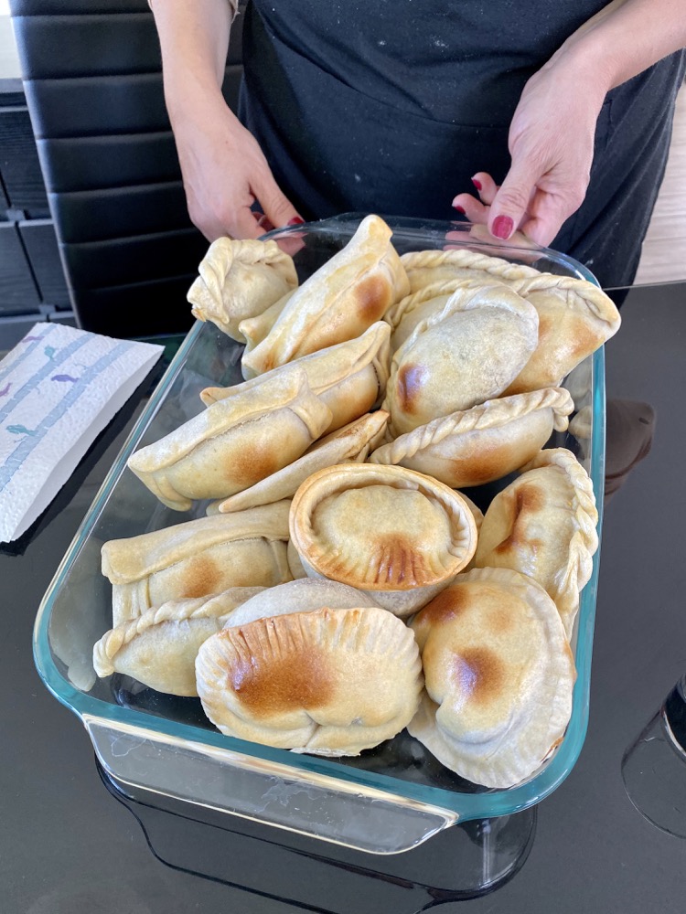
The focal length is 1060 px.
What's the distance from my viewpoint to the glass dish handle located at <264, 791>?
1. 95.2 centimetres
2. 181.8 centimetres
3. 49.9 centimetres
3.
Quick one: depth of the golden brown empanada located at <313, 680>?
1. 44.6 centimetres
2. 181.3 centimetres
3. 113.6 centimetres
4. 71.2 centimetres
1.
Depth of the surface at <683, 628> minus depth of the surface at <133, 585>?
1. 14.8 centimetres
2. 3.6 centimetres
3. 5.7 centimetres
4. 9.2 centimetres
4.
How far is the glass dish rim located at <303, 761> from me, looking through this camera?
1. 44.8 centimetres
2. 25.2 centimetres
1.
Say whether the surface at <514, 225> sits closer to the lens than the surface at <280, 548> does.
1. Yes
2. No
2.
